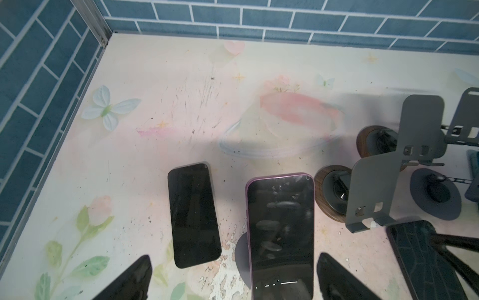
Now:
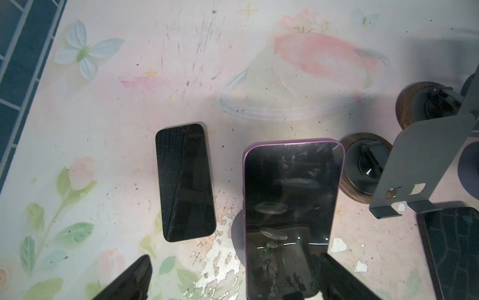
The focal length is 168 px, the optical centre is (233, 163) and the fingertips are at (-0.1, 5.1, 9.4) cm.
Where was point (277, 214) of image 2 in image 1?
[272, 230]
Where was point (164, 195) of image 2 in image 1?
[175, 226]
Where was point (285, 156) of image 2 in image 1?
[275, 186]
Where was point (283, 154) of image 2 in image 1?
[273, 185]
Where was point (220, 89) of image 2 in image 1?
[219, 135]
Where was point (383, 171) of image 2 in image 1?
[349, 194]
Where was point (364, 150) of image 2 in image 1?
[336, 179]
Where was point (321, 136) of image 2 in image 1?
[303, 169]
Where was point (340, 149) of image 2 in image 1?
[311, 179]
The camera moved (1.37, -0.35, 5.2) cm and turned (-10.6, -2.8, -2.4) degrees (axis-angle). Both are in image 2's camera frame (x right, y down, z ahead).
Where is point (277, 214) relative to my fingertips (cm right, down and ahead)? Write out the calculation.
Same point in image 1: (272, 230)
Lens distortion: small, but non-square pixels can throw off triangulation
Depth ≈ 12.7 cm
Right of the camera ≈ 3.3 cm
Down from the camera ≈ 3.6 cm
From the fingertips = (right, down, depth) - fingertips = (3.3, 3.6, 12.7) - (-0.1, 5.1, 9.4) = (3.4, -1.5, 3.3) cm
Is that point where the fingertips would close? no
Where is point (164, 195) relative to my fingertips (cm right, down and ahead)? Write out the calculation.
Same point in image 1: (175, 226)
Lens distortion: small
Without the rotation = (175, 226) rotated by (10.6, 2.8, 2.4) degrees = (185, 190)
Parallax in x = 185 - 164 = 21 px
Pixels from centre = 185 - 233 = -48 px
Depth = (focal length × move right - pixels from centre × move ahead) / parallax = (168 × 1.37 - (-48) × 5.2) / 21 = (230.16 - (-249.6)) / 21 = 479.76 / 21 = 22.8 cm
Right of the camera ≈ -9.3 cm
Down from the camera ≈ 4.0 cm
From the fingertips = (right, down, depth) - fingertips = (-9.3, 4.0, 22.8) - (-0.1, 5.1, 9.4) = (-9.2, -1.1, 13.4) cm
Is that point where the fingertips would close? no
